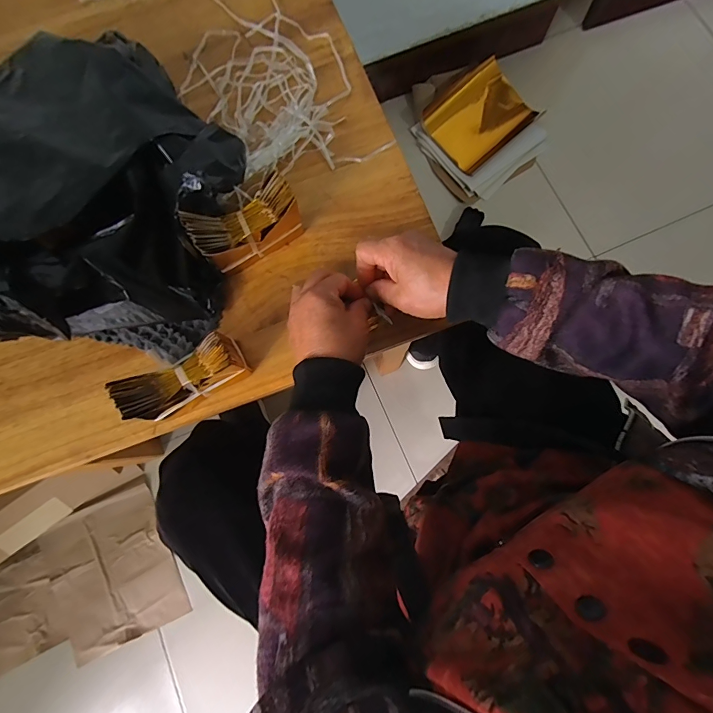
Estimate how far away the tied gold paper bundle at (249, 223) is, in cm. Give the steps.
Edge pixels: (195, 246), (296, 201)
Real size ≈ 11.2 cm
Size in pixels = sqrt((296 - 195)^2 + (246 - 201)^2) = 111 px
Focal length ≈ 390 px
Depth = focal length * real size / size in pixels = 390 * 11.2 / 111 = 39.4 cm
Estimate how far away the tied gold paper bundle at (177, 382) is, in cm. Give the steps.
Edge pixels: (117, 410), (241, 351)
Real size ≈ 13.0 cm
Size in pixels = sqrt((241 - 117)^2 + (410 - 351)^2) = 137 px
Depth = focal length * real size / size in pixels = 390 * 13.0 / 137 = 37.0 cm
